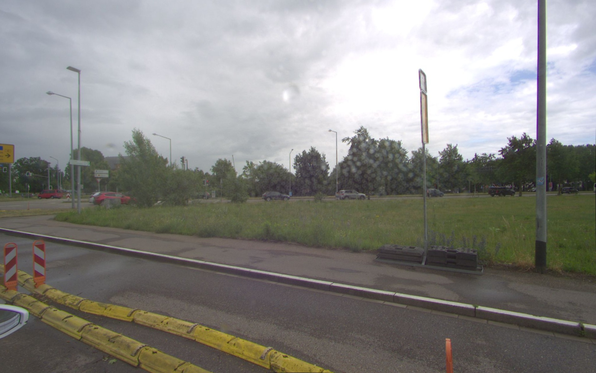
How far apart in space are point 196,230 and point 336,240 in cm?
489

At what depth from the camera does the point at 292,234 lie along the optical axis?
8542 mm

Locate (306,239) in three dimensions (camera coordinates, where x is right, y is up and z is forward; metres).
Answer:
(0.22, -1.21, 8.10)

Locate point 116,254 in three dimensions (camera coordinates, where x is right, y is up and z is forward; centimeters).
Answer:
(-468, -152, 783)

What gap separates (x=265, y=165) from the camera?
66.3m

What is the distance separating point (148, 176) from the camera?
959 inches

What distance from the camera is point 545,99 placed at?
5151mm

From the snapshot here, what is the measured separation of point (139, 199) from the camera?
23519 millimetres

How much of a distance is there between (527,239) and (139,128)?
25.7m

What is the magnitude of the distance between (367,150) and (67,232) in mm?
38181

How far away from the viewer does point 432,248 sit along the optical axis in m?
5.72

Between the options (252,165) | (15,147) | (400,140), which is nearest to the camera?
(15,147)

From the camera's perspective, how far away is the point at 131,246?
8303 millimetres

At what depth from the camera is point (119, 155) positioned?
929 inches

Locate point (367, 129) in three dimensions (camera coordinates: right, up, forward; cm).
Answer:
(1035, 907, 4562)

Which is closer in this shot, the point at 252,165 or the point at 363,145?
the point at 363,145

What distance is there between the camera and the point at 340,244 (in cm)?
751

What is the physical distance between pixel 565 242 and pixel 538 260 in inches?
113

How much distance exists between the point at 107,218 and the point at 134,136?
12651 mm

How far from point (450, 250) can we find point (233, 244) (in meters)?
5.33

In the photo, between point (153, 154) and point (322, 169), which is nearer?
point (153, 154)

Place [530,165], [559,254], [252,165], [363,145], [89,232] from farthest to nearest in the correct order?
[252,165] > [530,165] > [363,145] > [89,232] > [559,254]

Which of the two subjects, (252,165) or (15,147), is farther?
(252,165)
